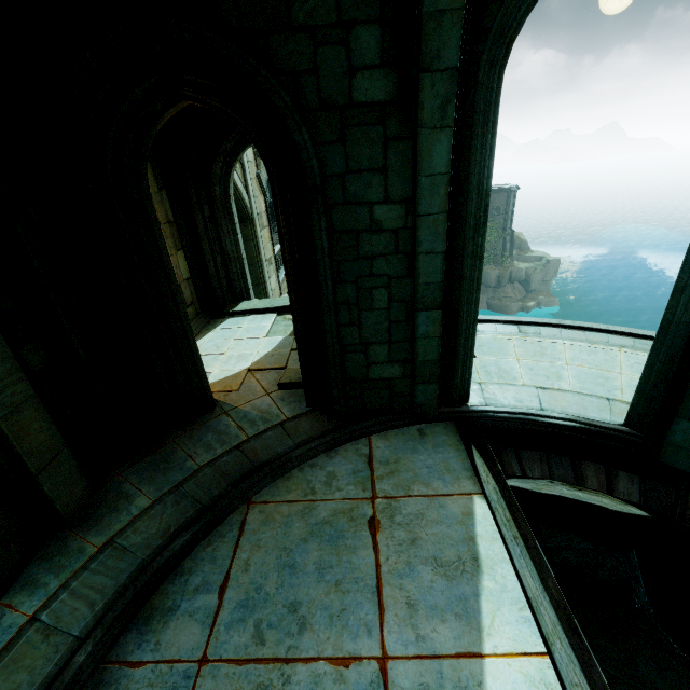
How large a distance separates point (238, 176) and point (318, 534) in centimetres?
1227

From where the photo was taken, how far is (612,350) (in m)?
6.97

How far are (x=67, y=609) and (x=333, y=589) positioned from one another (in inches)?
106

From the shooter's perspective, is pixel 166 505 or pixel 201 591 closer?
pixel 201 591

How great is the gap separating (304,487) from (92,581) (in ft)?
8.03

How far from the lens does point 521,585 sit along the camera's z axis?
11.6 ft

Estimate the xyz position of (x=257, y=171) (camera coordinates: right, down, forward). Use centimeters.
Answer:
(-371, -730, 1455)

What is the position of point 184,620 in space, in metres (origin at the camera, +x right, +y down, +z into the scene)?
(-1.56, 2.69, 3.36)

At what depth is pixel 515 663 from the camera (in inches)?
113

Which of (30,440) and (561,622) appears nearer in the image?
(561,622)

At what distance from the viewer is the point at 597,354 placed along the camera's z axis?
22.7 ft

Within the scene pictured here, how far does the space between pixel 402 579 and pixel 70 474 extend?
13.8 feet

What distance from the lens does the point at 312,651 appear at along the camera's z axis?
3064mm

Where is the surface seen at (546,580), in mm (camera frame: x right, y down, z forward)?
(2083, 2441, 3574)

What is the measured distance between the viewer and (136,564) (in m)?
3.83

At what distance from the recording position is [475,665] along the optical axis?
289 centimetres

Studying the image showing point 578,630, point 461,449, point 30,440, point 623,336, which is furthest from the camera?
point 623,336

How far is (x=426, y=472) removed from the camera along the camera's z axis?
4.71 m

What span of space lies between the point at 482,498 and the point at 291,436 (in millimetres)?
2862

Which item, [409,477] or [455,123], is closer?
[455,123]

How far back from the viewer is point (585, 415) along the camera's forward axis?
5363 mm

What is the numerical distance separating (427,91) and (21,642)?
262 inches

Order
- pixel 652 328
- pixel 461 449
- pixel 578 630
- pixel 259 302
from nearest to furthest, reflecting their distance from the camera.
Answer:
pixel 578 630 → pixel 461 449 → pixel 259 302 → pixel 652 328
